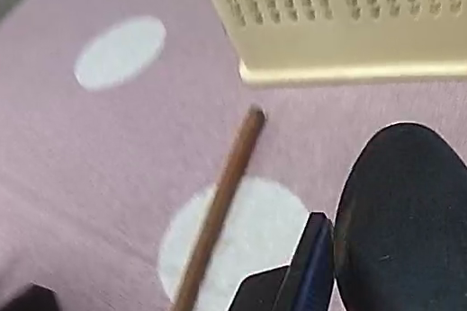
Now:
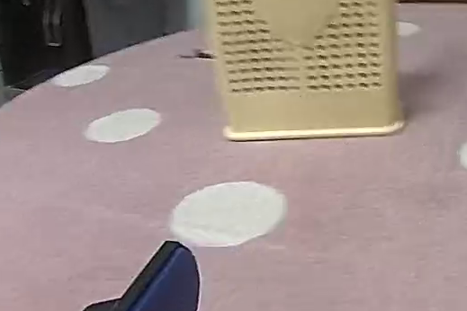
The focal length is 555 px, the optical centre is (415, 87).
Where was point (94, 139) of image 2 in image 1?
[83, 84]
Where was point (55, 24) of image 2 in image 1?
out of view
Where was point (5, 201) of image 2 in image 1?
out of view
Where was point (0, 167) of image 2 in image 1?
out of view
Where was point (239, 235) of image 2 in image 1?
hidden
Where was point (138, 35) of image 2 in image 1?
out of view
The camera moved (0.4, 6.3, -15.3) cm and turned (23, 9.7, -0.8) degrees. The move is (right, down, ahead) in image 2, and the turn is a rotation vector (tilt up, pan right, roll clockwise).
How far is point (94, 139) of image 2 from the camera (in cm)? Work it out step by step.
In image 1: (83, 84)
Lens distortion: too large to triangulate
Depth ≈ 39.5 cm
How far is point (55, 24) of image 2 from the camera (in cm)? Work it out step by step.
In image 1: out of view, so can't triangulate
Depth ≈ 92.9 cm
